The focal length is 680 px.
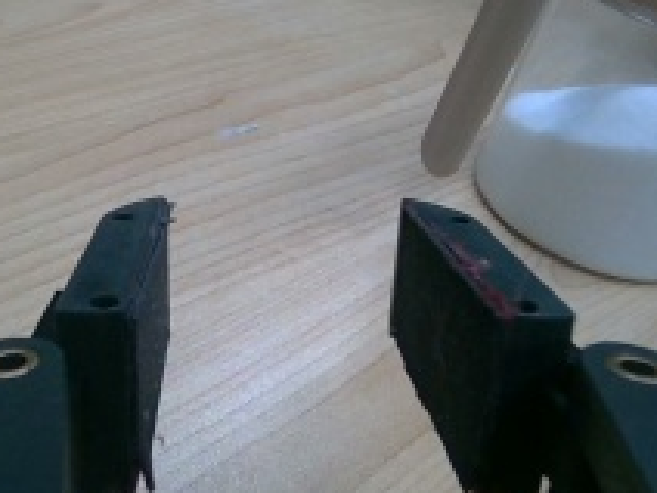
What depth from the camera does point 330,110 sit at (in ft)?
0.864

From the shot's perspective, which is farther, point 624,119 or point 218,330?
point 624,119

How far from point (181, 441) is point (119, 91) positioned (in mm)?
146

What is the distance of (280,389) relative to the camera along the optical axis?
15.9 centimetres

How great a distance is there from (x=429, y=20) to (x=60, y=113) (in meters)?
0.213

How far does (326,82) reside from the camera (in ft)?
0.920

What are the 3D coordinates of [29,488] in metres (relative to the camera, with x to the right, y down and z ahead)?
(-0.024, 0.019, 0.051)

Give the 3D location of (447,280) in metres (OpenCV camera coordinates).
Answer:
(0.015, 0.004, 0.089)

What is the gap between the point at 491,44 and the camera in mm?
180

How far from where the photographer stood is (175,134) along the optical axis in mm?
227

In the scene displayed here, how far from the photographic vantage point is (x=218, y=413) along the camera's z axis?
150 mm

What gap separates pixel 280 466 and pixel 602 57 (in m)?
0.136

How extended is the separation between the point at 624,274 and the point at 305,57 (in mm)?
153

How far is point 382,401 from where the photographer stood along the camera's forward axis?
16.5 cm

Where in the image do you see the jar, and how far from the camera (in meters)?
(649, 156), 0.197 meters

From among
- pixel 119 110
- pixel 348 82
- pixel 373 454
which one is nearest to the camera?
pixel 373 454

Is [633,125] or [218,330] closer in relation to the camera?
[218,330]

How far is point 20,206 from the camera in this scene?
18.2 centimetres
